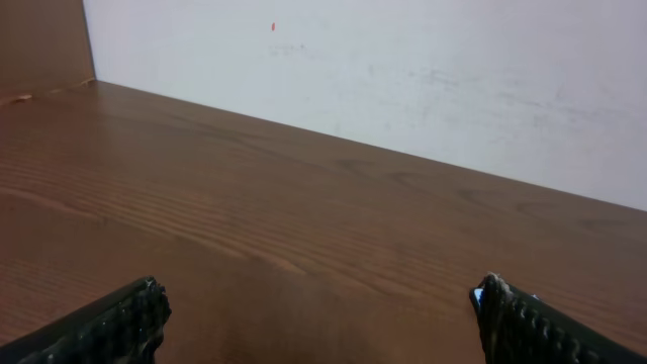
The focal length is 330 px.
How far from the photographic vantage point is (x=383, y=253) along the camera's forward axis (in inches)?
14.59

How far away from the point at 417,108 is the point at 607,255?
0.349 m

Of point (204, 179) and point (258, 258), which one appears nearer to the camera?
point (258, 258)

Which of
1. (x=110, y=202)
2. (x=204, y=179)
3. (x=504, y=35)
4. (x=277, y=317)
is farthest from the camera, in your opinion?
(x=504, y=35)

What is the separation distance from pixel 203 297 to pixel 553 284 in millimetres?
380

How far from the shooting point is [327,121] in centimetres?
61.5

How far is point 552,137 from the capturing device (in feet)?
1.846

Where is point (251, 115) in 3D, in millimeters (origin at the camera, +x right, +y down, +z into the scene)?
(-145, -128, 634)

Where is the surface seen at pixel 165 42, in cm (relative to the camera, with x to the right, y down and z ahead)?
(-29.4, -25.4, 59.5)

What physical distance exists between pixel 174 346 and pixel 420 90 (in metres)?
0.504

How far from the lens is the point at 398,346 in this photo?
0.903 feet

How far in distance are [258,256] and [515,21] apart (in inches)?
19.76

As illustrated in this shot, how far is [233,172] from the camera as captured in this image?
45.8cm

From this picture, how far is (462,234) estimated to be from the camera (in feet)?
1.407

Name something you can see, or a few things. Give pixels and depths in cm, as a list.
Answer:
- brown panel (40, 41): 53.8 cm
- pale wall (404, 71): 55.1 cm

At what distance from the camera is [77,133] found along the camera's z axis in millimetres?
472

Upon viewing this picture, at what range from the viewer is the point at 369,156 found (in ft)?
1.903

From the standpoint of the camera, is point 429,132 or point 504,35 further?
point 429,132
